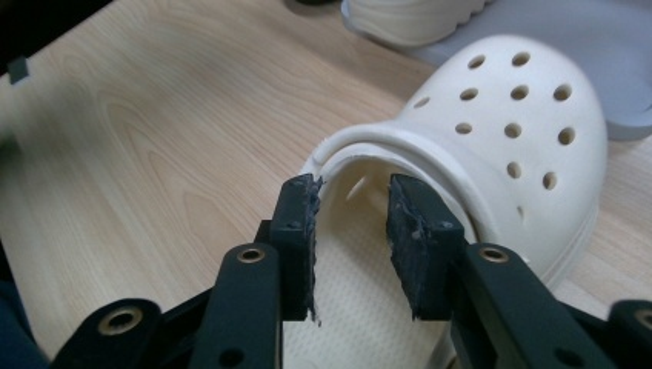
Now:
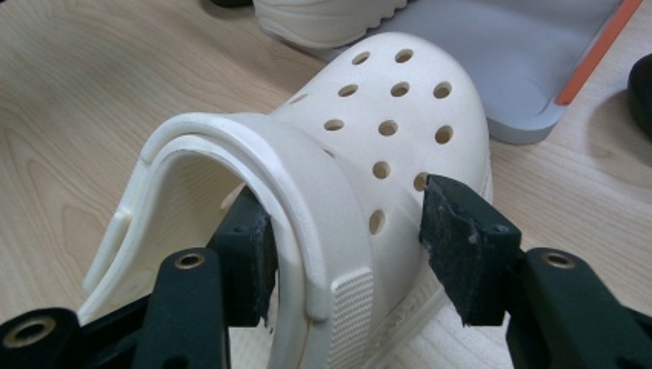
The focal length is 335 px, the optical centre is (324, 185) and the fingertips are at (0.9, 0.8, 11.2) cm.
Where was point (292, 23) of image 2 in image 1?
[388, 24]
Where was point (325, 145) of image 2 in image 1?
[467, 149]
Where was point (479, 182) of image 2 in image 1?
[596, 180]
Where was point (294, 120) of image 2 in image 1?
[422, 122]
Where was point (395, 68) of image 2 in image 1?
[513, 71]
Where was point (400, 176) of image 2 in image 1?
[531, 175]
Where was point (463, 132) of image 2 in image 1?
[585, 134]
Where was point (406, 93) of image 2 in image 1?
[526, 96]
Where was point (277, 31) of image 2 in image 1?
[370, 31]
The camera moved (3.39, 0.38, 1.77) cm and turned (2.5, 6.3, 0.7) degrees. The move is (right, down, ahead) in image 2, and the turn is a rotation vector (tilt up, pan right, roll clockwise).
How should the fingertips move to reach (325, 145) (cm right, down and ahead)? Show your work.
Match in image 1: (467, 149)
Lens distortion: small
Without the rotation = (467, 149) rotated by (-2.5, -6.3, -0.7) degrees = (424, 163)
Shift in x = 424 - 325 = 99 px
Pixels from centre = 424 - 324 = 100 px
Depth = (focal length · move right - pixels from centre · move ahead) / shift = (335 · 3.39 - 100 · 1.77) / 99 = (1135.65 - 177) / 99 = 958.65 / 99 = 9.7 cm
Right of the camera = (x - centre x) · depth / focal length = (325 - 324) · 9.7 / 335 = 0.0 cm
Down from the camera = (y - centre y) · depth / focal length = (145 - 185) · 9.7 / 335 = -1.2 cm
Offset = (right, down, depth) - fingertips = (0.0, -1.2, 9.7) - (0.9, 0.8, 11.2) = (-0.9, -2.0, -1.5) cm
Between the fingers? no
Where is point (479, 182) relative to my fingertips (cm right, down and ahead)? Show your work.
Match in image 1: (596, 180)
Lens distortion: small
Without the rotation = (596, 180) rotated by (-2.5, -6.3, -0.7) degrees = (540, 192)
Shift in x = 540 - 479 = 61 px
Pixels from centre = 540 - 324 = 216 px
Depth = (focal length · move right - pixels from centre · move ahead) / shift = (335 · 3.39 - 216 · 1.77) / 61 = (1135.65 - 382.32) / 61 = 753.33 / 61 = 12.3 cm
Right of the camera = (x - centre x) · depth / focal length = (479 - 324) · 12.3 / 335 = 5.7 cm
Down from the camera = (y - centre y) · depth / focal length = (182 - 185) · 12.3 / 335 = -0.1 cm
Offset = (right, down, depth) - fingertips = (5.7, -0.1, 12.3) - (0.9, 0.8, 11.2) = (4.8, -0.9, 1.1) cm
Between the fingers? maybe
